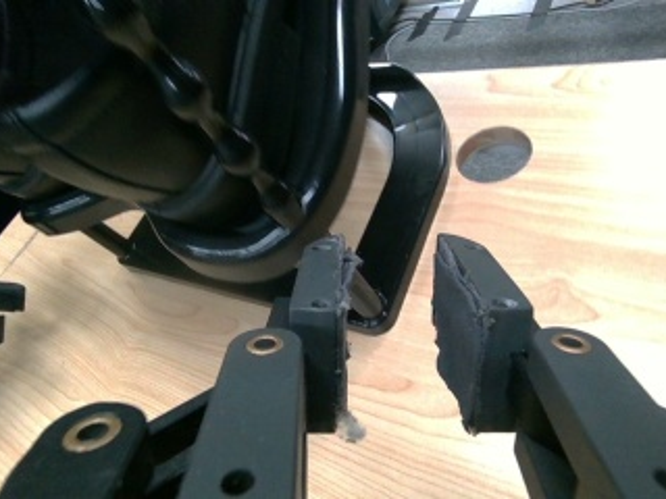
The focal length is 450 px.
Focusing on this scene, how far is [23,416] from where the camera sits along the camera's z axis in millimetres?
367

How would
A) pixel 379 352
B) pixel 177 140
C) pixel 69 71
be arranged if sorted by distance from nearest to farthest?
pixel 69 71
pixel 177 140
pixel 379 352

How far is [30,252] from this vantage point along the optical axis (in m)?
0.506

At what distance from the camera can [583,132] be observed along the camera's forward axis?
0.908ft

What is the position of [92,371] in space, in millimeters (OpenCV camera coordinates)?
(-186, 95, 360)

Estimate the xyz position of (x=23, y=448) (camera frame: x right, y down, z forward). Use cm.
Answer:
(-23.1, 14.9, 34.9)

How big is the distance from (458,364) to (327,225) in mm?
117

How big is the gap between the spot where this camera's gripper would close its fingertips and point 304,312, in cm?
4.0

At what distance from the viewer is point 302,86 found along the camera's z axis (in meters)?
0.196

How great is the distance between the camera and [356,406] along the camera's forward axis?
249 mm

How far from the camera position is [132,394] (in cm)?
32.8

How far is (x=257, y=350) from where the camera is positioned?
70 mm

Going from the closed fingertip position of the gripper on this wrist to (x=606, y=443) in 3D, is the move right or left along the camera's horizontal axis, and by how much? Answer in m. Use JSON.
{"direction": "right", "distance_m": 0.017}

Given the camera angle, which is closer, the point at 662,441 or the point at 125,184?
the point at 662,441

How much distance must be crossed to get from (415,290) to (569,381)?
0.694ft

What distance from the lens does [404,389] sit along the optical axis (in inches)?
9.50

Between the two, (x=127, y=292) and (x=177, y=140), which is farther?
(x=127, y=292)

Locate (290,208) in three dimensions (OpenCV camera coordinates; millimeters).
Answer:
(-17, -16, 184)

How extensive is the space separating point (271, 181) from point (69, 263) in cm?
37.5

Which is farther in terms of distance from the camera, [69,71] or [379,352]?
[379,352]

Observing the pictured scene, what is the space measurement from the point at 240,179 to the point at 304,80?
0.053 m

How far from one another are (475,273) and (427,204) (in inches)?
8.15

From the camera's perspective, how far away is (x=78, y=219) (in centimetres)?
28.7

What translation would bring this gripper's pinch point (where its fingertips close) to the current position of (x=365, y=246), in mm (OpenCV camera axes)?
(7, -8, 178)

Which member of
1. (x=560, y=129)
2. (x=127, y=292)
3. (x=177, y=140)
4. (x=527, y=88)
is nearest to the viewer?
(x=177, y=140)

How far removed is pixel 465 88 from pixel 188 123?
0.248 metres

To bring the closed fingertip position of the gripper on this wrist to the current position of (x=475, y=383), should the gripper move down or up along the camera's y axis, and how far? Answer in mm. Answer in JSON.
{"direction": "down", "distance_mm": 17}
